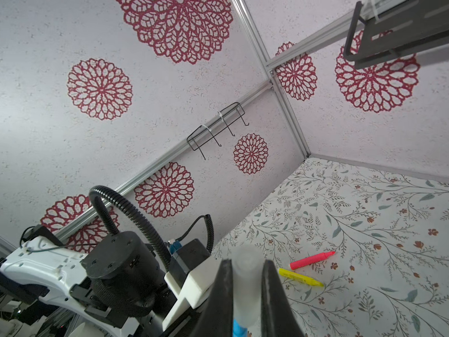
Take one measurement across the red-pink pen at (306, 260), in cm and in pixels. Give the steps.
Actual size ≈ 11.8 cm
Opposite edges: (290, 266), (335, 252)
Apparent size = √((335 - 290)² + (266 - 252)²) = 47 px
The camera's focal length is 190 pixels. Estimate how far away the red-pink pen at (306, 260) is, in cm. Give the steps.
Depth = focal length × actual size / apparent size = 190 × 11.8 / 47 = 47.7 cm
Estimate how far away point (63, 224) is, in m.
0.604
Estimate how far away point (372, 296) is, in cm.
36.7
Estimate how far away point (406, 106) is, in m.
0.473
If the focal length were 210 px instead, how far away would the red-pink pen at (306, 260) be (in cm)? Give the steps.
Depth = focal length × actual size / apparent size = 210 × 11.8 / 47 = 52.7 cm
